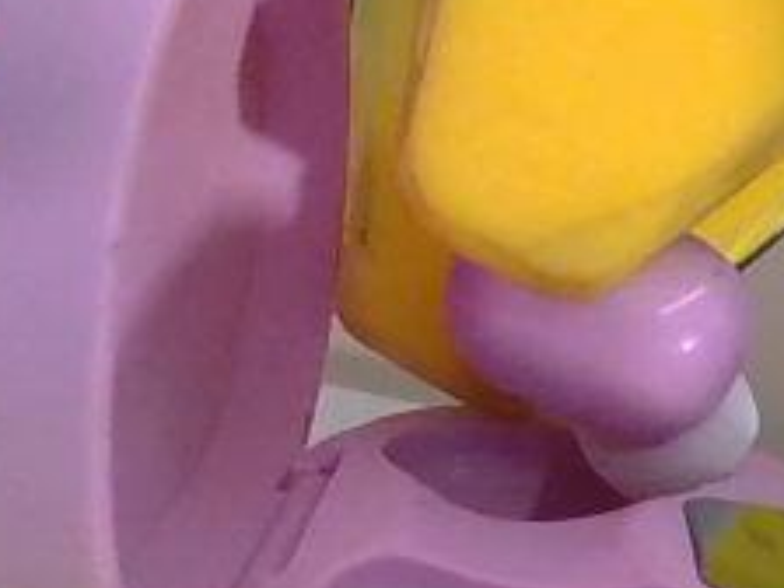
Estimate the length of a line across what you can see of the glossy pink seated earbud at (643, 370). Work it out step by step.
Actual size ~ 1.6 cm
Edges: (499, 386), (743, 360)
Size in the image = sqrt((743 - 499)**2 + (386 - 360)**2) = 245 px
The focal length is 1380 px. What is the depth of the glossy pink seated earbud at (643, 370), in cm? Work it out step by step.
Depth = focal length * actual size / size in the image = 1380 * 1.6 / 245 = 9.0 cm
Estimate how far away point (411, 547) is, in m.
0.079
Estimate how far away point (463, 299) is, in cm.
9.0
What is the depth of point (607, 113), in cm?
8.3
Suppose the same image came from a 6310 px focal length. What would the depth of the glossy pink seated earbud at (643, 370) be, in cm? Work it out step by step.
Depth = focal length * actual size / size in the image = 6310 * 1.6 / 245 = 41.2 cm
